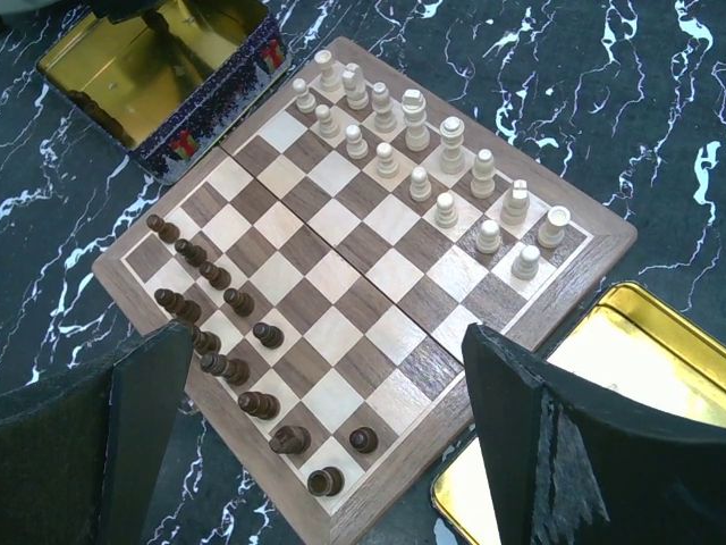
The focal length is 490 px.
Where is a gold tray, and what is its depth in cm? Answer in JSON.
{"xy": [660, 362], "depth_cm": 30.3}
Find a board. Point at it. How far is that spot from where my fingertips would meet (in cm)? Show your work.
Where the fingertips would meet: at (323, 336), depth ~ 14.9 cm
Board: at (373, 283), depth ~ 33.6 cm
Ahead = object depth - fingertip depth = 33.6 - 14.9 = 18.7 cm
Right of the fingertips ~ 2.4 cm
Down from the fingertips ~ -1.4 cm
Total distance = sqrt(ahead**2 + right**2 + down**2) = sqrt(18.7**2 + 2.4**2 + (-1.4)**2) = 18.9 cm
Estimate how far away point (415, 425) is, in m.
0.300
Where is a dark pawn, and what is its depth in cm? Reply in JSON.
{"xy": [266, 332], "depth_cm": 32.1}
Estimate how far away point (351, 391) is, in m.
0.315
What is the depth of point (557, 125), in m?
0.378
